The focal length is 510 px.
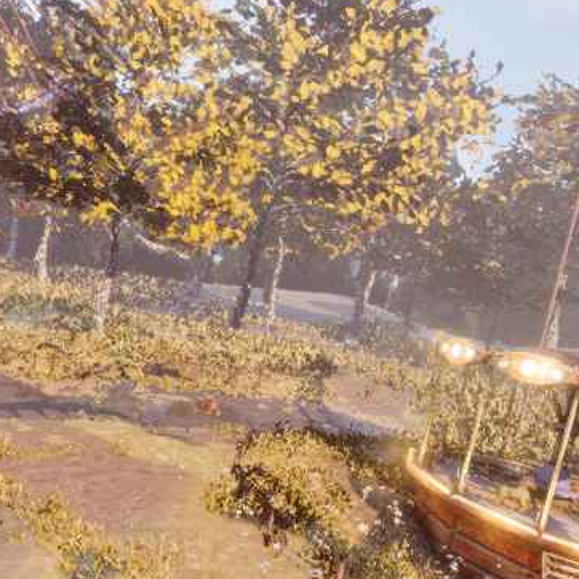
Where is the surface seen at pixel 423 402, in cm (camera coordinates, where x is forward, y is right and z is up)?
(3224, 822, -722)

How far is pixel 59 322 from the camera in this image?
35.1 meters

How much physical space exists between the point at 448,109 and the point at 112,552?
61.4 m

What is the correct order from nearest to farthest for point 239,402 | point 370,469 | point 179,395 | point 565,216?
point 370,469 → point 179,395 → point 239,402 → point 565,216

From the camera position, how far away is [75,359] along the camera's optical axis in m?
24.1

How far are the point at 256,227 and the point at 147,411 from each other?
26.2 m

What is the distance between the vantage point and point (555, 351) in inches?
562

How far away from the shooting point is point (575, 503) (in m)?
14.4

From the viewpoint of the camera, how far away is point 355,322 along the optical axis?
219ft

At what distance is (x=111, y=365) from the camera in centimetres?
2482

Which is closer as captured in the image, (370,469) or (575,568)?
(575,568)

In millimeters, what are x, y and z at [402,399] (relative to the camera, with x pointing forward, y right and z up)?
(33002, 7111, -7204)

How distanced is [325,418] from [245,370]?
21.8ft

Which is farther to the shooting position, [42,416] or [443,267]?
[443,267]

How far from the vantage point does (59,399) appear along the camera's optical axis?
19322 millimetres

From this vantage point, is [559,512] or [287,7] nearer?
[559,512]

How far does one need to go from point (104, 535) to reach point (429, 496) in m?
8.78

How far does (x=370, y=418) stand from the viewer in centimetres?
2917

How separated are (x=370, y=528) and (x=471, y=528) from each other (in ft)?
8.23

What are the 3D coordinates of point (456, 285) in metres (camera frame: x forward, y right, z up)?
(57.55, 17.85, 0.05)

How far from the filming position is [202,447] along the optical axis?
51.7ft

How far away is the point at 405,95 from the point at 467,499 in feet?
191

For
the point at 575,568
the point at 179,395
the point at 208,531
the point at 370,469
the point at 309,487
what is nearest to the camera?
the point at 208,531
